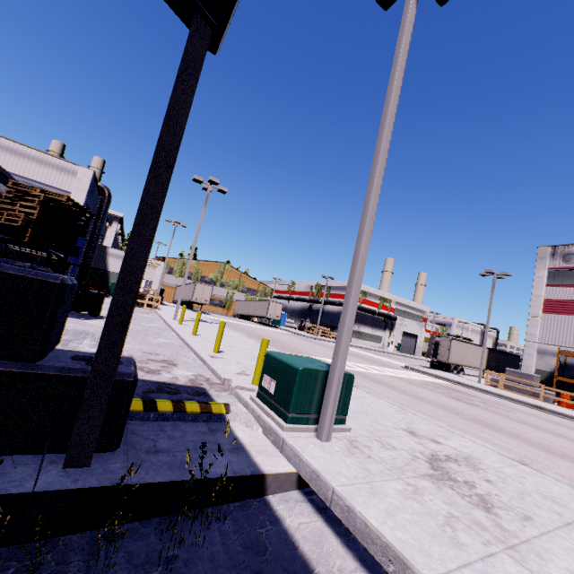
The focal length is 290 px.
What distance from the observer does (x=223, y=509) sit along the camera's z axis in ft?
11.4

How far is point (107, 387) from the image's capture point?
10.6ft

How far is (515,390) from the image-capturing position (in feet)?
74.4

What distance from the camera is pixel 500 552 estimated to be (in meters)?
2.94

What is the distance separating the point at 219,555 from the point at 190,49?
572 cm

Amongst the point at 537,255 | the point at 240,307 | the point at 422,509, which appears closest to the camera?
the point at 422,509

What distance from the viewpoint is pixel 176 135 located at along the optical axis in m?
3.54

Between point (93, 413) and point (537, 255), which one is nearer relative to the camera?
point (93, 413)

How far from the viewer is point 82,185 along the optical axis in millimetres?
23047

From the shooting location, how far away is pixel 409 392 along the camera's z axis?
13328 millimetres

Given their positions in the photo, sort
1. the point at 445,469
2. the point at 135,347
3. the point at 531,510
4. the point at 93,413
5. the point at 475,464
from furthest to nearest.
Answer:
the point at 135,347 → the point at 475,464 → the point at 445,469 → the point at 531,510 → the point at 93,413

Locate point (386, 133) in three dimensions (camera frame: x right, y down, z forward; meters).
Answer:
(1.82, -2.82, 5.26)

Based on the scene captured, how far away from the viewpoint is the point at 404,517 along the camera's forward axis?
3160mm

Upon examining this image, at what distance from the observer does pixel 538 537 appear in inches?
132

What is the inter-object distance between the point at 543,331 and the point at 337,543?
35274mm

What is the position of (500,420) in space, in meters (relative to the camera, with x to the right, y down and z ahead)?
(8.64, 5.38, 11.59)

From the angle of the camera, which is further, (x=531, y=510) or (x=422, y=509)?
(x=531, y=510)

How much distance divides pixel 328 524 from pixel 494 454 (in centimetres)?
474

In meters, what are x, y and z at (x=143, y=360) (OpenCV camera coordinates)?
(-3.92, 2.00, 7.87)

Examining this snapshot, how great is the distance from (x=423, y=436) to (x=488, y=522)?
2.89m

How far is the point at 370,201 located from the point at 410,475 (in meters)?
4.40

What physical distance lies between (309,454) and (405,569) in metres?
1.77

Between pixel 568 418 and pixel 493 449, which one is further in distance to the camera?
pixel 568 418
